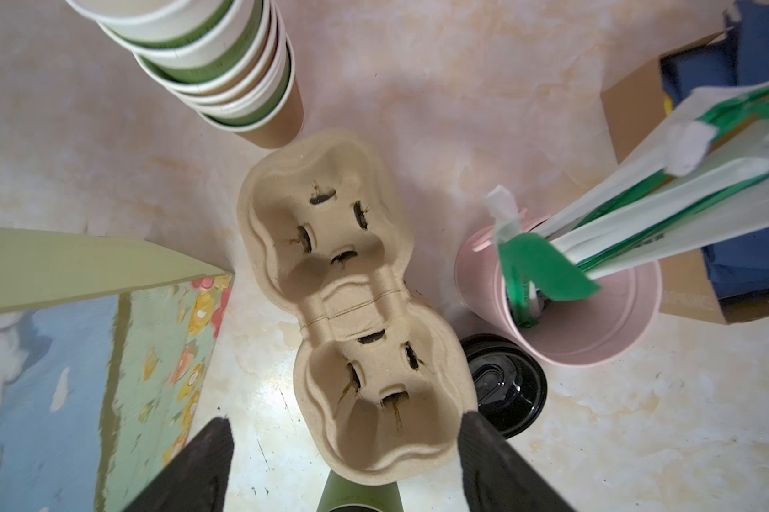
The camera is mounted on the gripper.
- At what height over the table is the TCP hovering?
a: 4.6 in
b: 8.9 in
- b
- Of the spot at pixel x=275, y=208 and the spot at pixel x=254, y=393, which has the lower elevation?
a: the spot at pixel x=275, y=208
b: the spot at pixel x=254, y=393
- b
